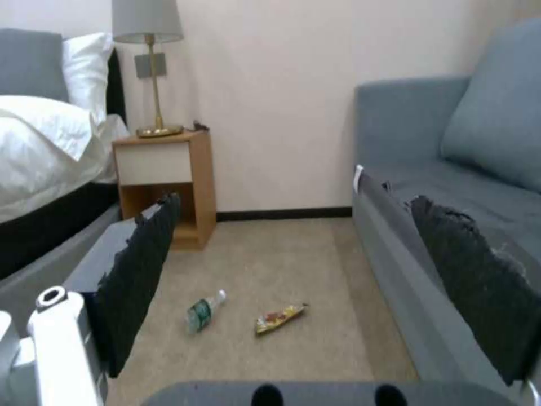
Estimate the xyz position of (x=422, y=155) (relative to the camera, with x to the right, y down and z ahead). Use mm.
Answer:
(753, -183, 1348)

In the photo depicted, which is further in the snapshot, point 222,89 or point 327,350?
point 222,89

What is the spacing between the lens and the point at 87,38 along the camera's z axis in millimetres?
1456

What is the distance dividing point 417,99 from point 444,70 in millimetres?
280

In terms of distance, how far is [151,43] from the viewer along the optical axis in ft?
4.35

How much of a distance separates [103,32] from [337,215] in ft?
5.14

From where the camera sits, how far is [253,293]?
1.09m

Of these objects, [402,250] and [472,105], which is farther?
[472,105]

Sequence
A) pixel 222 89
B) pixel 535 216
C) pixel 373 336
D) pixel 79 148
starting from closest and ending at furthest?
1. pixel 535 216
2. pixel 373 336
3. pixel 79 148
4. pixel 222 89

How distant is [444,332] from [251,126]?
1.27m

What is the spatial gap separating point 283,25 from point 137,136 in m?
0.88

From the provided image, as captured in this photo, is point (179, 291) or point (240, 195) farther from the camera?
point (240, 195)

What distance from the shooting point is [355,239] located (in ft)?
4.65

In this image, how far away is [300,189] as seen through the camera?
5.420ft

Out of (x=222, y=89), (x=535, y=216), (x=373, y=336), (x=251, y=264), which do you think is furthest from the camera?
(x=222, y=89)

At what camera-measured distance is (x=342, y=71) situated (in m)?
1.49

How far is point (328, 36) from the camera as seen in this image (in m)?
1.46

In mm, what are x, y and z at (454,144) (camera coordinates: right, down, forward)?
(813, -201, 1202)

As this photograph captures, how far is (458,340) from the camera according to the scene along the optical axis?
19.38 inches

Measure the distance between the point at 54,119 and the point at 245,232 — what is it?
94.3 centimetres

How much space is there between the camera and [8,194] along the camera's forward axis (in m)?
0.85

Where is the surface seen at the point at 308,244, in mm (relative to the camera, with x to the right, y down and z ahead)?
(195, 155, 1418)

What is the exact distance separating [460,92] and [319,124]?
0.68 meters
